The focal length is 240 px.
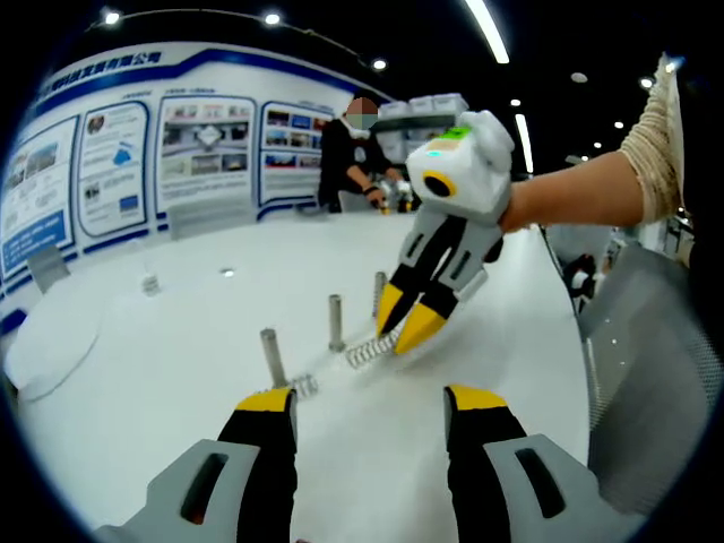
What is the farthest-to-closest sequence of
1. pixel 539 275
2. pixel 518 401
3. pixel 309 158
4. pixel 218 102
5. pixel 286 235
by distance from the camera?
pixel 309 158 > pixel 218 102 > pixel 286 235 > pixel 539 275 > pixel 518 401

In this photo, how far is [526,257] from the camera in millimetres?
628

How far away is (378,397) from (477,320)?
18.3cm

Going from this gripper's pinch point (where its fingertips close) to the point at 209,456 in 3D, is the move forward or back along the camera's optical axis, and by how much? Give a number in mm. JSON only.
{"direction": "back", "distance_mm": 69}

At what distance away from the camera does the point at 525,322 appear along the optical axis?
28.0cm

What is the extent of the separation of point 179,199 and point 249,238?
1.455 metres

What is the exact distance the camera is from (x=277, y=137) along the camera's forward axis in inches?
78.58

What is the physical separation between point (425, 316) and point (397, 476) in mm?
120

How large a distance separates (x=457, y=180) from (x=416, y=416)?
0.570ft

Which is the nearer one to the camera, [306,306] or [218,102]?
[306,306]

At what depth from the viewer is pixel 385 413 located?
0.162 m

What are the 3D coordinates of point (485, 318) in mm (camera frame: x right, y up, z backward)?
(163, -56, -296)

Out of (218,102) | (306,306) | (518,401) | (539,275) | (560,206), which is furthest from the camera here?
(218,102)

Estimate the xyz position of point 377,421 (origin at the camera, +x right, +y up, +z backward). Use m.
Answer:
(0.008, -0.106, -0.155)

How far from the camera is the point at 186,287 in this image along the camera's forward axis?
34.9 centimetres

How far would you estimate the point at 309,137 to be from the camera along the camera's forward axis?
89.55 inches

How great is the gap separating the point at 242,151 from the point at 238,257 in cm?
187.0

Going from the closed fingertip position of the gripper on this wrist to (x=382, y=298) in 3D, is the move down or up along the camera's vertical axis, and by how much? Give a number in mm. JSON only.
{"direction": "up", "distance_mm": 40}

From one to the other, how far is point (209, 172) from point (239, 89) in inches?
33.96

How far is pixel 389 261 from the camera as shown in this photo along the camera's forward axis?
1.698ft

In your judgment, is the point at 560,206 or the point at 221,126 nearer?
the point at 560,206

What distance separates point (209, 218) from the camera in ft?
2.839

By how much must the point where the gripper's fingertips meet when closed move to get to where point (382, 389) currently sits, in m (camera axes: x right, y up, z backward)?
(0.010, -0.036, -0.071)

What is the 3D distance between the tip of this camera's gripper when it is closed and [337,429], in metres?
0.064

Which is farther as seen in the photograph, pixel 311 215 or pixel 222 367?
pixel 311 215

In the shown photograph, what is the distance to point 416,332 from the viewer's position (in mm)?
182

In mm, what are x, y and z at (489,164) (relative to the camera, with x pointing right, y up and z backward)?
(88, 80, -141)
